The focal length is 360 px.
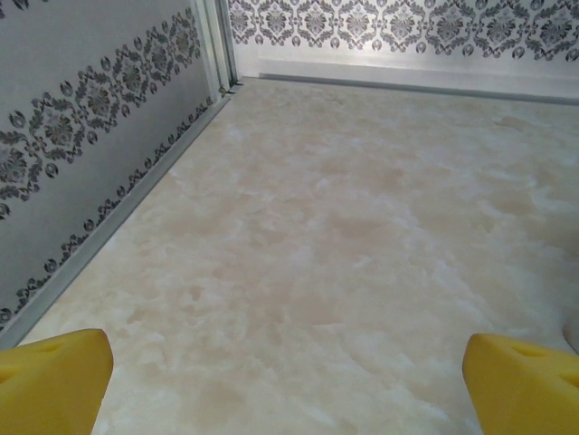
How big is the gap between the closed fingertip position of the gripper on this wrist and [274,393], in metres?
0.154

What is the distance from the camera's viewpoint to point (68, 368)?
78 millimetres

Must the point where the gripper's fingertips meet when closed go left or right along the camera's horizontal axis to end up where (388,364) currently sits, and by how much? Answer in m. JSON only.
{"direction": "right", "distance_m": 0.069}

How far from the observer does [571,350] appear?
0.231m

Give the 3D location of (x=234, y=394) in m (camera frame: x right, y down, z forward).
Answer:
(-0.031, 0.112, 0.228)

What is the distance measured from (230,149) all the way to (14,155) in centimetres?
20.9

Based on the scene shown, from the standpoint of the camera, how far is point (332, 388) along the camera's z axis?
0.226 metres

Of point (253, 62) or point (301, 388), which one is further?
point (253, 62)

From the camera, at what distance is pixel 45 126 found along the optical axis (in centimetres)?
33.3

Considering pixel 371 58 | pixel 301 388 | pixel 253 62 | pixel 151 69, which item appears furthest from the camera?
pixel 253 62

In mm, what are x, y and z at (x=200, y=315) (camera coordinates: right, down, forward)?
(-63, 72, 270)

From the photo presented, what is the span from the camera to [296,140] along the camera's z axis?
42.5 centimetres

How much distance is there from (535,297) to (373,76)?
0.385 meters

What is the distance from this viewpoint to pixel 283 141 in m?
0.425

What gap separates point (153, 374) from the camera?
0.789 ft

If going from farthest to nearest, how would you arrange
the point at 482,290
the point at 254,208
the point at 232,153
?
the point at 232,153
the point at 254,208
the point at 482,290

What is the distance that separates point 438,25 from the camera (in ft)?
1.514

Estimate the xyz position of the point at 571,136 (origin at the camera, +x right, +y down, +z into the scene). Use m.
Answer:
(0.321, -0.094, 0.392)

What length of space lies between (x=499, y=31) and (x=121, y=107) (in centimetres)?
47.7

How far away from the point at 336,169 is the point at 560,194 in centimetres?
21.2

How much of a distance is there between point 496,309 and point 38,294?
1.316 feet

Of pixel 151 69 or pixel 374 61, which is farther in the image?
pixel 374 61

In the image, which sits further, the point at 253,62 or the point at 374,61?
the point at 253,62

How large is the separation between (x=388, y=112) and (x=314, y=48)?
168 millimetres

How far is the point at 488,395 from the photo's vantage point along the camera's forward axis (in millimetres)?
84

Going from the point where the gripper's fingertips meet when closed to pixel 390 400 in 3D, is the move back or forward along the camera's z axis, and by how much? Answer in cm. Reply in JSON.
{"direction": "forward", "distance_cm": 12.5}

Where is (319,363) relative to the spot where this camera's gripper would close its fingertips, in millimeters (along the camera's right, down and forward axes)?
(24, 62, 144)
